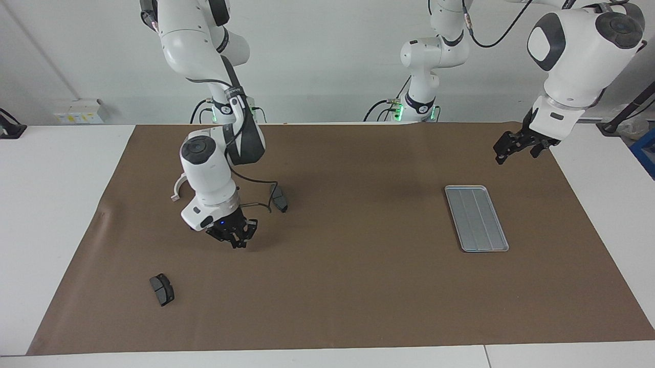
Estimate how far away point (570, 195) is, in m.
1.070
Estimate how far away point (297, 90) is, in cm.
187.1
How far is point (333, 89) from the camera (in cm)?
188.8
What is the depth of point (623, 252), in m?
0.955
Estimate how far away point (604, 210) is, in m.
1.044
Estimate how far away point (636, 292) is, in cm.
88.3
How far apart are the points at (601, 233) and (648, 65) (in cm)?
197.6
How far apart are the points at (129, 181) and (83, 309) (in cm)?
41.7
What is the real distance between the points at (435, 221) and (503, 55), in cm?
127.4
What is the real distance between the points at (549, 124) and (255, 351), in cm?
80.7
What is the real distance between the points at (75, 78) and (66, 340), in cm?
154.4
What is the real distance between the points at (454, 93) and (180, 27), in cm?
169.3
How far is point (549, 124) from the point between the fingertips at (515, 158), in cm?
21.0
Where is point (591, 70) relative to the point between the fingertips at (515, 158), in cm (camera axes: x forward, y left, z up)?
-26.3, 3.4, 12.2
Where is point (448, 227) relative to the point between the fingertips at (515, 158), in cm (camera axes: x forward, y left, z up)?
21.1, 8.4, -19.9
